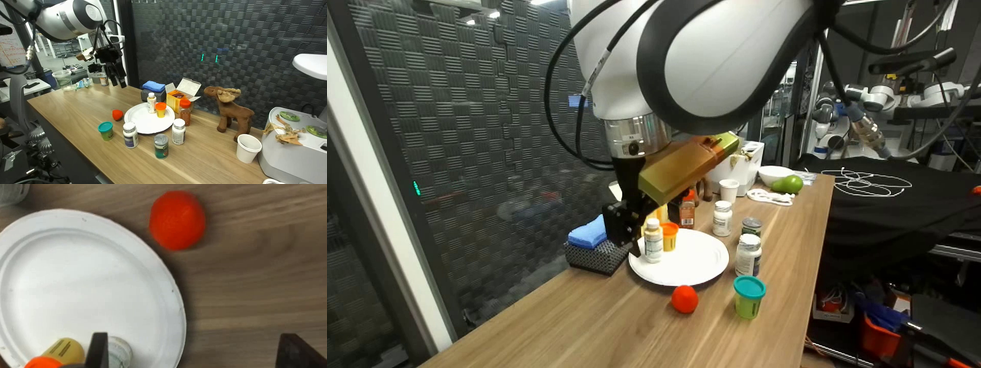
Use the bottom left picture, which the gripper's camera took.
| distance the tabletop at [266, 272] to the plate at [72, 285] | 18.4 centimetres. |
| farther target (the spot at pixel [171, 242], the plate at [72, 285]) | The plate at [72, 285]. |
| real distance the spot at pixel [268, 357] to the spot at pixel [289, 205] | 13.9 centimetres. |
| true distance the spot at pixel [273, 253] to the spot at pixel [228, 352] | 10.3 centimetres. |
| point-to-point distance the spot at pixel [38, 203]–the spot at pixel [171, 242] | 13.8 centimetres. |
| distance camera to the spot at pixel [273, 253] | 27.7 centimetres. |
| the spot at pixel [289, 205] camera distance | 26.3 centimetres. |
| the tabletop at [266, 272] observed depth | 28.3 centimetres. |
